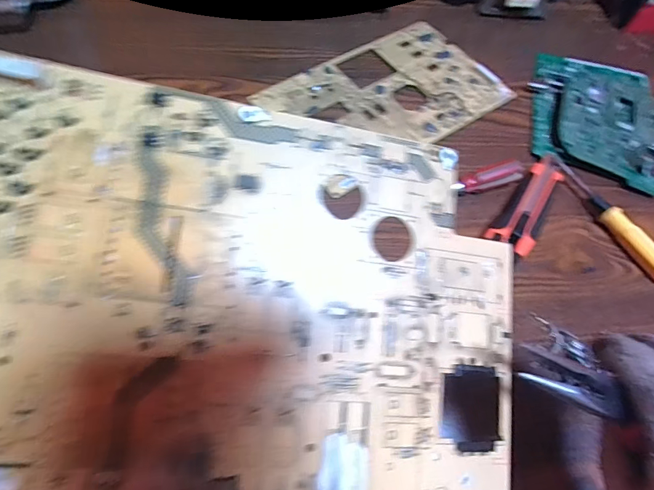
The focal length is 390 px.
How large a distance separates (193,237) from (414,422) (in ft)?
0.458

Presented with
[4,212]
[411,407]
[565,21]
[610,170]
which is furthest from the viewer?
[565,21]

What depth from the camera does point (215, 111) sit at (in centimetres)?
19.0

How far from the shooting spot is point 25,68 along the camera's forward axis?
0.538 feet

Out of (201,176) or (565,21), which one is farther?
(565,21)

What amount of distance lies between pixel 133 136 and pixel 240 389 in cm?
12.5

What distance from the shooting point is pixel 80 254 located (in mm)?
165

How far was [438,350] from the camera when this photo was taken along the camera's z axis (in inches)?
7.89

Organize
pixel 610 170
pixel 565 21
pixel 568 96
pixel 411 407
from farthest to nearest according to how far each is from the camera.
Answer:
pixel 565 21
pixel 568 96
pixel 610 170
pixel 411 407

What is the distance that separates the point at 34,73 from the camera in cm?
16.6

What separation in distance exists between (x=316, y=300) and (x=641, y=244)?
0.350 meters

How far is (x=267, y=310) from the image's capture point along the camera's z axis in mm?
182

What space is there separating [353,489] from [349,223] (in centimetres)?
12.6

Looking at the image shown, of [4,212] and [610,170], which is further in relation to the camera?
[610,170]

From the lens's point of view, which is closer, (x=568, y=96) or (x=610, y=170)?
(x=610, y=170)

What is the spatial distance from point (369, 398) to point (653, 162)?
43.2 cm

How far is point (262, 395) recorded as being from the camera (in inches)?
6.93

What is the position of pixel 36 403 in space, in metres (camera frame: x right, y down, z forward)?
(-0.116, 0.063, 0.155)

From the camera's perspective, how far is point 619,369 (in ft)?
0.606

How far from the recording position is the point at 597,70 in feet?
1.628

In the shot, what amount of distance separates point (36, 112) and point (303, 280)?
139 millimetres

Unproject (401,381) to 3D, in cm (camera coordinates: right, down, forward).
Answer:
(3.7, 6.8, 19.3)

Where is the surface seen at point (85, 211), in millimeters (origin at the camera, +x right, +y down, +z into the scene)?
(-105, -15, 169)
